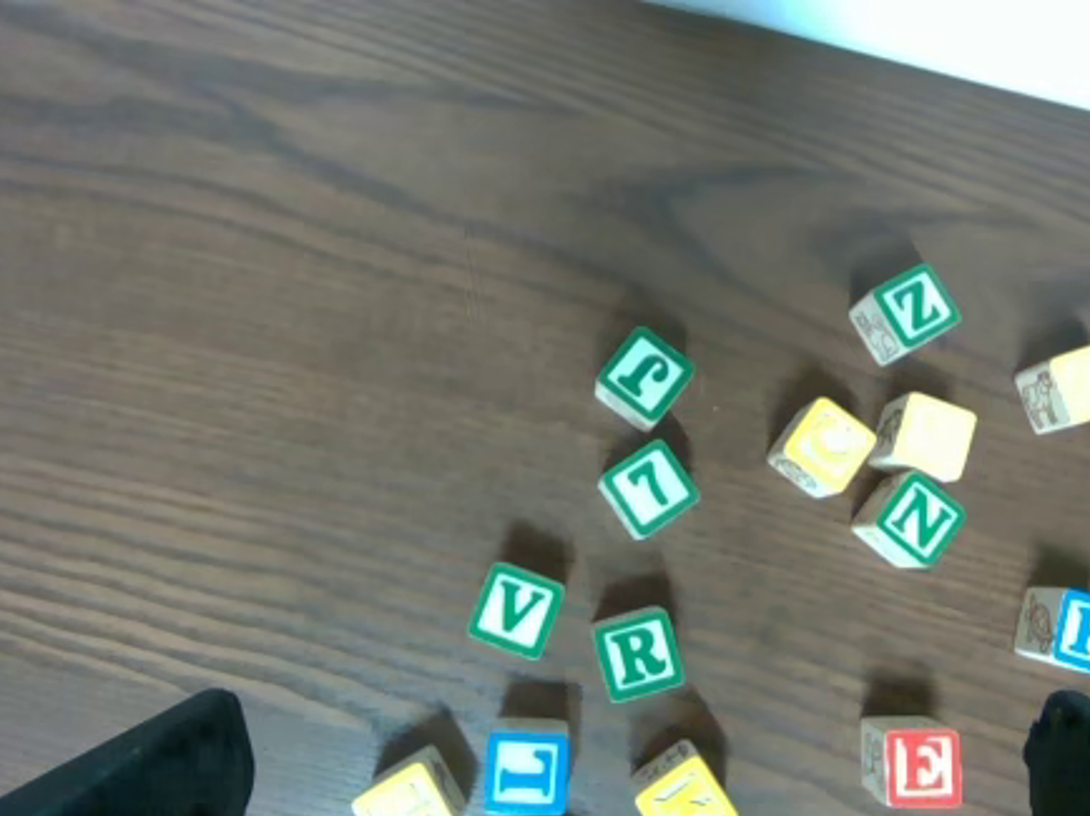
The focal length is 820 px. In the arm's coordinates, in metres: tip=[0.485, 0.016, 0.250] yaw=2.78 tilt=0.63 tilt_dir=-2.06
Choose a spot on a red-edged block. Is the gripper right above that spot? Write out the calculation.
Red-edged block: pixel (912, 777)
Going straight down, the gripper lands at: (570, 631)
Gap right in the picture ≈ 0.135 m
Gap up in the picture ≈ -0.055 m
Picture right, in the arm's axes = (cos(yaw), sin(yaw)) = (cos(2.78), sin(2.78)) = (-0.935, 0.354)
Picture up, in the arm's axes = (-sin(yaw), cos(yaw)) = (-0.354, -0.935)
Move = gap right * picture right + gap up * picture up = 0.135 * (-0.935, 0.354) + (-0.055) * (-0.354, -0.935) = (-0.107, 0.099) m
Target = tip + move = (0.485, 0.016) + (-0.107, 0.099) = (0.378, 0.115) m
Length of the move = sqrt((-0.107)^2 + 0.099^2) = 0.146 m
Lined up (within 0.02 m)? 0.146 >= 0.02, so no
